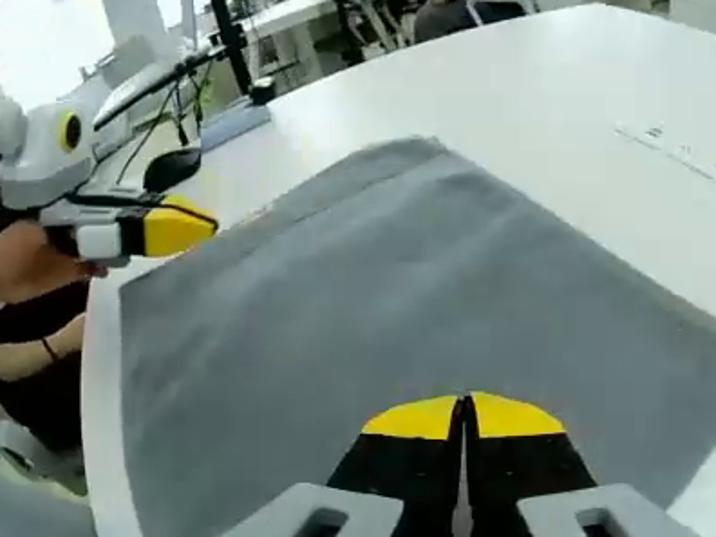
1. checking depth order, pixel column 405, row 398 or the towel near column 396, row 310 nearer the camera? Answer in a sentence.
In the comparison between pixel column 405, row 398 and the towel near column 396, row 310, the closer to the camera is pixel column 405, row 398.
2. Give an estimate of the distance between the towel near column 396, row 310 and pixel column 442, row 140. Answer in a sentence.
Between the towel near column 396, row 310 and pixel column 442, row 140, the distance is 0.203 m.
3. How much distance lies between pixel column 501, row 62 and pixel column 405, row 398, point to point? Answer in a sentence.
The vector from pixel column 501, row 62 to pixel column 405, row 398 has a length of 0.495 m.
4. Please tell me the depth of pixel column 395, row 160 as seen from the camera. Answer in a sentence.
From where the picture was taken, pixel column 395, row 160 is about 0.351 m away.
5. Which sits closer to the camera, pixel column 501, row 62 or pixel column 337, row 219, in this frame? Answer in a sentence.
Looking at pixel column 501, row 62 and pixel column 337, row 219, what sits nearer the lens is pixel column 337, row 219.
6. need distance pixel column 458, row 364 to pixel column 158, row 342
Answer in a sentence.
Pixel column 458, row 364 and pixel column 158, row 342 are 0.234 m apart.
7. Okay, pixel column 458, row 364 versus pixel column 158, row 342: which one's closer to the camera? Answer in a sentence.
Of pixel column 458, row 364 and pixel column 158, row 342, the camera is closer to pixel column 458, row 364.
